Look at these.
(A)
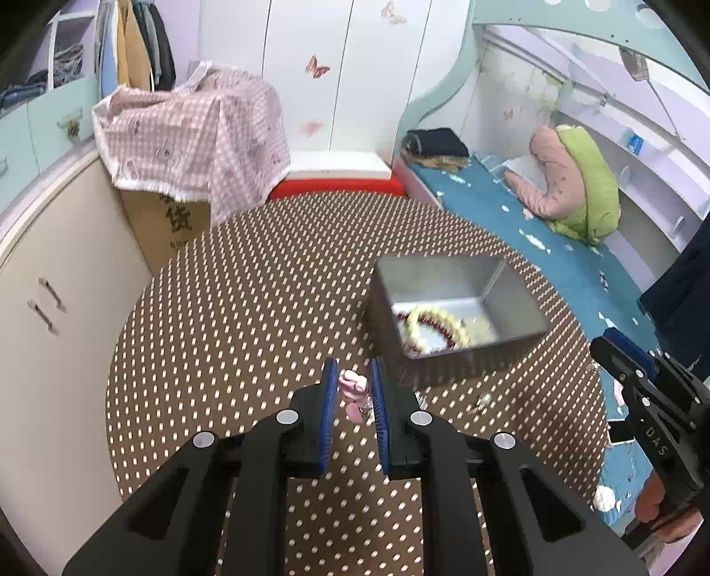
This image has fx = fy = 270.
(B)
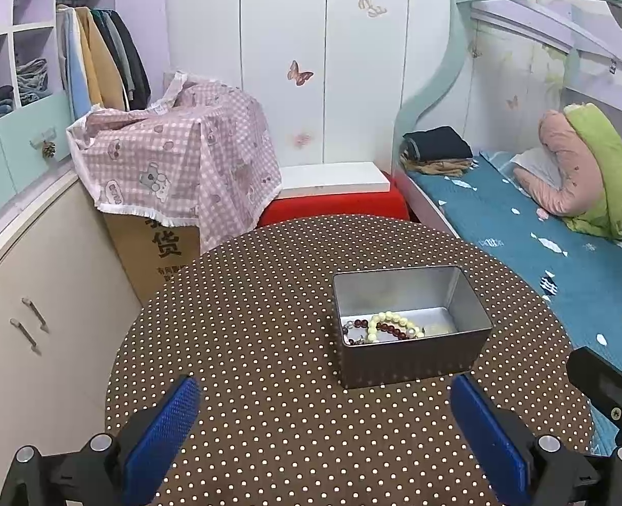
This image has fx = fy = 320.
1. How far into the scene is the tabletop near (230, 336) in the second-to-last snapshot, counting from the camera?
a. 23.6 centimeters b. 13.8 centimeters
a.
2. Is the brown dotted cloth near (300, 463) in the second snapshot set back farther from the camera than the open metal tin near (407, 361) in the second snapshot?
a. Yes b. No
b.
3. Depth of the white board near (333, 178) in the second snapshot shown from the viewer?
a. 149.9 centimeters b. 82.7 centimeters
a.
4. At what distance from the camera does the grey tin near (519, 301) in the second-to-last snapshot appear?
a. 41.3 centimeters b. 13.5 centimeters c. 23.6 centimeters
c.
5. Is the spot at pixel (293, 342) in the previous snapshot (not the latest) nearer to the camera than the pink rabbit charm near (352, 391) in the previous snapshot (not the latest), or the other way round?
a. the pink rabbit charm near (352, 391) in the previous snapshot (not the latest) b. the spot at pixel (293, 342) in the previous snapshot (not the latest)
a.
